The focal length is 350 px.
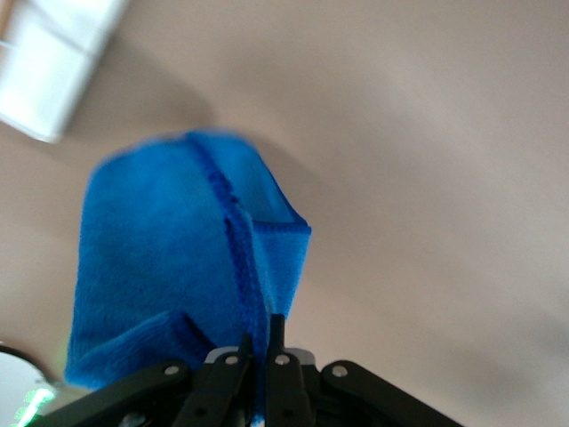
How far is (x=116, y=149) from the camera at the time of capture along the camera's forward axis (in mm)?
377

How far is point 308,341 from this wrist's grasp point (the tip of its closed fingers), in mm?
456

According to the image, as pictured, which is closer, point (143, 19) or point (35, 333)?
point (143, 19)

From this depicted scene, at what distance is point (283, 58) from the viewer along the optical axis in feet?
1.123

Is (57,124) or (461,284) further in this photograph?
(461,284)

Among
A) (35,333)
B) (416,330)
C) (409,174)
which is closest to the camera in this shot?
(409,174)

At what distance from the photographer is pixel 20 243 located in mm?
431

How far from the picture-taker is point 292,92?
361mm

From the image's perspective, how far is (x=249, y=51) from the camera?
0.336 metres

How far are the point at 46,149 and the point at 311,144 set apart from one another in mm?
290

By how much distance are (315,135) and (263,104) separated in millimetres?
68

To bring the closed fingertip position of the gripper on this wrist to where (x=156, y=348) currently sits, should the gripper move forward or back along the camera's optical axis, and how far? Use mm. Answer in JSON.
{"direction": "forward", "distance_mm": 23}

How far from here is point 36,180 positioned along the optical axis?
1.270 ft

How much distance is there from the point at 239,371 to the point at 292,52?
314mm

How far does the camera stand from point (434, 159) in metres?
0.421

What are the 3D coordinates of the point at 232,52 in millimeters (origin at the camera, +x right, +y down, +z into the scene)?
(-54, -161, 335)

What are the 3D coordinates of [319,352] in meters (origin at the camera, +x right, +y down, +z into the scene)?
(0.058, 0.241, 0.613)

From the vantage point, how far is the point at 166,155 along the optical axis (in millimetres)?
360

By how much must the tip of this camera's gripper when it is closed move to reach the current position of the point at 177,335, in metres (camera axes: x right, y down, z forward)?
(-0.050, 0.002, 0.023)

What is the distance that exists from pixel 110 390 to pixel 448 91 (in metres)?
0.407

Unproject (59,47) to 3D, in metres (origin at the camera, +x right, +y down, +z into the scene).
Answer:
(-0.209, -0.155, 0.312)

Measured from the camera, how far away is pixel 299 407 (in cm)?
8.7

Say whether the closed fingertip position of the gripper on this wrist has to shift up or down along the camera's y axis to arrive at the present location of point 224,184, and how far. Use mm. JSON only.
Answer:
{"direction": "up", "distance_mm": 86}

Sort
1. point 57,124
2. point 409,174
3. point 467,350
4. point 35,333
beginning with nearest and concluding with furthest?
point 57,124 < point 409,174 < point 35,333 < point 467,350

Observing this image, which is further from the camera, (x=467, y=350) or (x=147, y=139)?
(x=467, y=350)

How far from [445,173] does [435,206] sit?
49 millimetres

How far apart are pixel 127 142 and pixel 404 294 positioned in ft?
1.489
